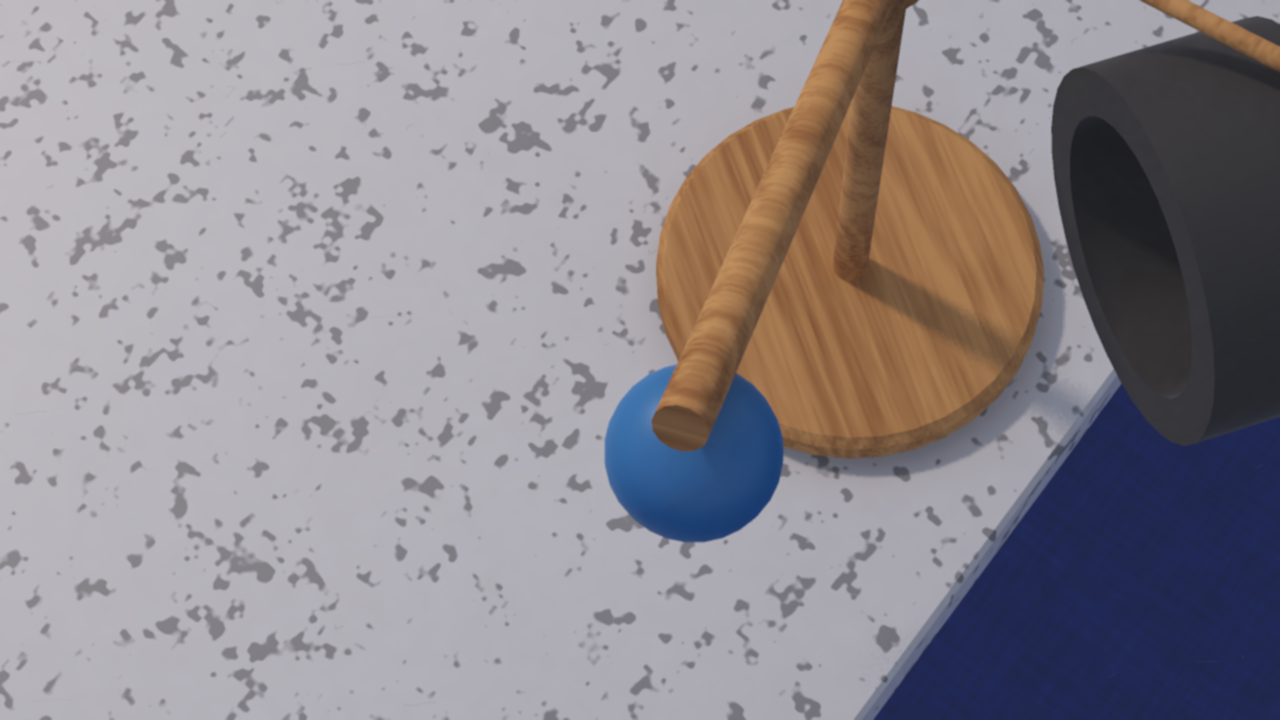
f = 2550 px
Does the camera see the point at column 719, row 410 from a shorter distance than the point at column 889, row 267? Reply YES or NO.
Answer:
YES
Please tell me whether the ball at pixel column 700, row 477 or the point at column 799, row 242 is farther from the camera. Tell me briefly.
Answer:
The point at column 799, row 242.
Kindly provide the distance between the ball at pixel column 700, row 477 and the point at column 719, row 410. Answer in millimetres. A rough figure will do. Tell me briefly.
Answer:
Close to 18 mm.
